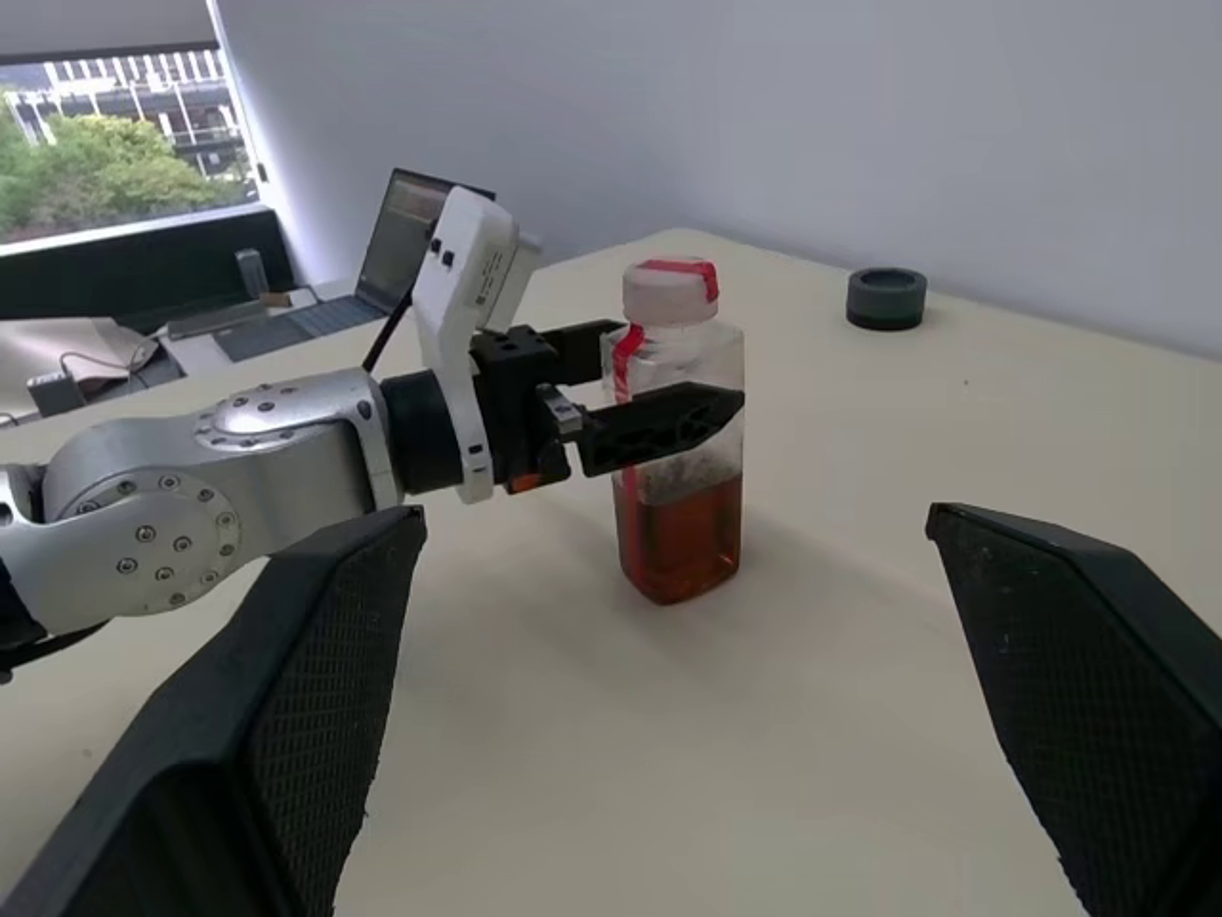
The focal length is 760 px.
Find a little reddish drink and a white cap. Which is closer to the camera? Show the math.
Little reddish drink: at (680, 501), depth ≈ 33.6 cm
White cap: at (669, 291), depth ≈ 29.5 cm
Compare the depths: 29.5 < 33.6
Closer to the camera: white cap
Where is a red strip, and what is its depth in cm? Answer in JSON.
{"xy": [707, 268], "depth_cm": 29.8}
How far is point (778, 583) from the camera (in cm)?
37.5
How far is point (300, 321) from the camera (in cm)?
89.5
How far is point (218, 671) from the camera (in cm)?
6.2
